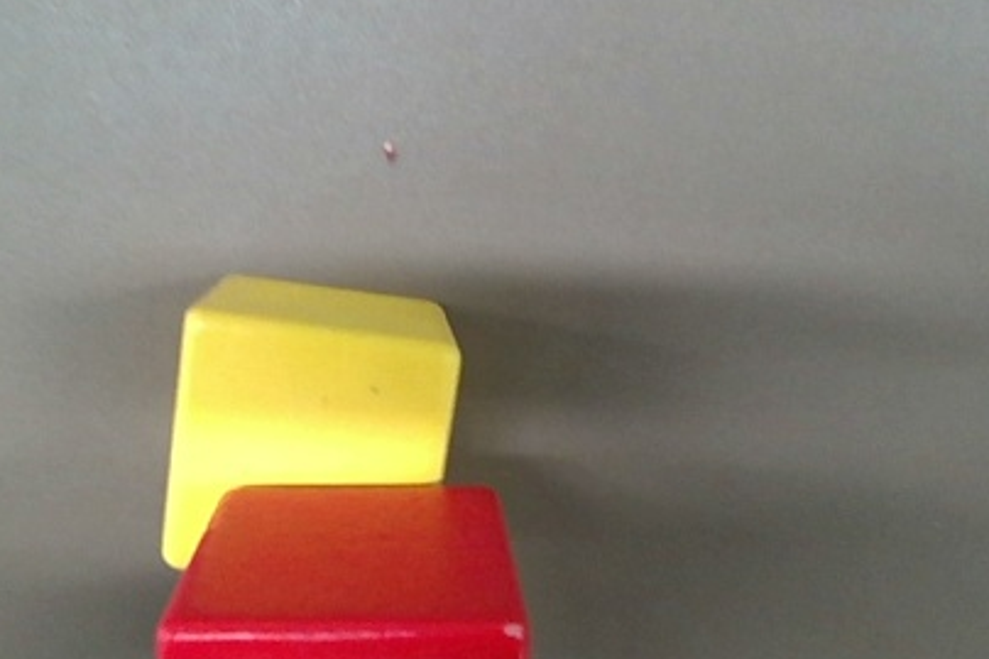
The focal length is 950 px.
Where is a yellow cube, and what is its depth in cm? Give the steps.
Position in the image: (312, 405)
Endpoints: (174, 418), (450, 446)
Apparent span = √((450 − 174)² + (446 − 418)²) = 277 px
Actual span ≈ 5.0 cm
Depth = focal length × actual span ÷ apparent span = 950 × 5.0 ÷ 277 = 17.1 cm
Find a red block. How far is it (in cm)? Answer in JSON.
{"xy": [339, 616], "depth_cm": 13.0}
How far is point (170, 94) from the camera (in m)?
0.197
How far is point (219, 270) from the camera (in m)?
0.206
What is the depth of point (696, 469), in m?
0.222
